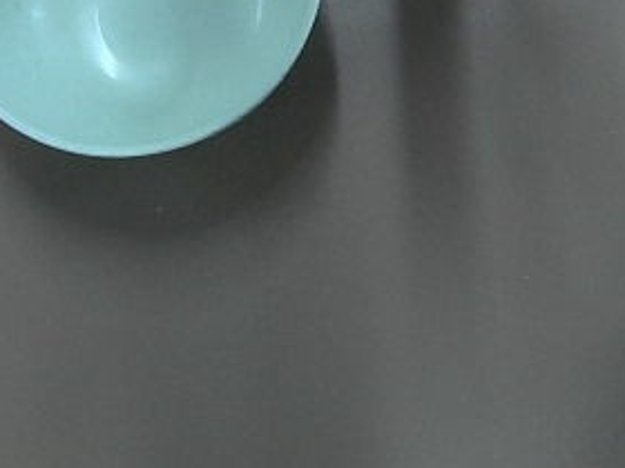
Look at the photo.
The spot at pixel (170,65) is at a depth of 40 centimeters.
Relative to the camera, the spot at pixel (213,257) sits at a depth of 40 centimeters.
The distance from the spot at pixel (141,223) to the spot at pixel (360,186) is 8 centimeters.
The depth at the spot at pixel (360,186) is 39 centimeters.
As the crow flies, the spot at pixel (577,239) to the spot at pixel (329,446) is 12 centimeters.
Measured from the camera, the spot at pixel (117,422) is 40 centimeters away.
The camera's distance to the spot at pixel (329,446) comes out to 39 centimeters.
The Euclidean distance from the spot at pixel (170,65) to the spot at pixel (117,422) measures 13 centimeters.
